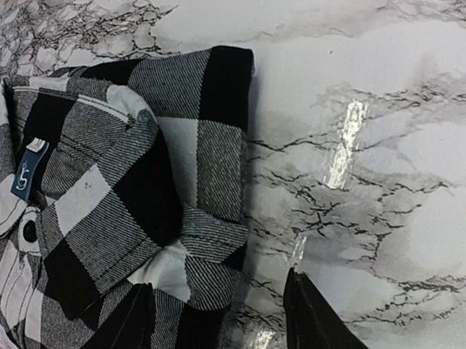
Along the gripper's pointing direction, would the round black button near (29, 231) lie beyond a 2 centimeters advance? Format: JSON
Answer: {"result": true}
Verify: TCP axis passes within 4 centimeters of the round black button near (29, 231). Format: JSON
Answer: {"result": false}
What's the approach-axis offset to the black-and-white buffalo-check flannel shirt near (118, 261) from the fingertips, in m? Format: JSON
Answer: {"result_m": 0.018}
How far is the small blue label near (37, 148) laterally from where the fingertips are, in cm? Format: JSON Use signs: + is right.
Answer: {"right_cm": -9.7}
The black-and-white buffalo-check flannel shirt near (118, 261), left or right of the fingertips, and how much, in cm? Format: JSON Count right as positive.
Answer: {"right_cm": -3.8}
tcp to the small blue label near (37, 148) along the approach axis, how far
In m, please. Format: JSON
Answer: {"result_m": 0.073}
